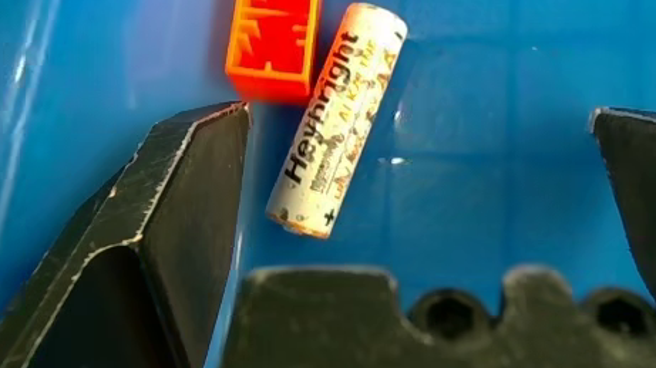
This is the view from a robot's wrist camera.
<question>The camera defines the axes x right, y up, z forward. What's the position of the battery relative to it in inches?</question>
<answer>(-0.5, -0.5, 4.3)</answer>
